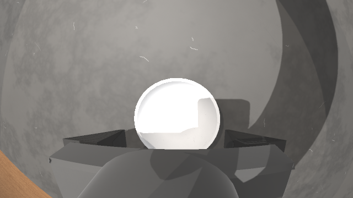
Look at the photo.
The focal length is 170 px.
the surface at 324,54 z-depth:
16.7cm
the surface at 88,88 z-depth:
19.0cm
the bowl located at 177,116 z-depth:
18.7cm
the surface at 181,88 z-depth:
17.6cm
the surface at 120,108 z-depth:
19.3cm
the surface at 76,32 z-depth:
17.7cm
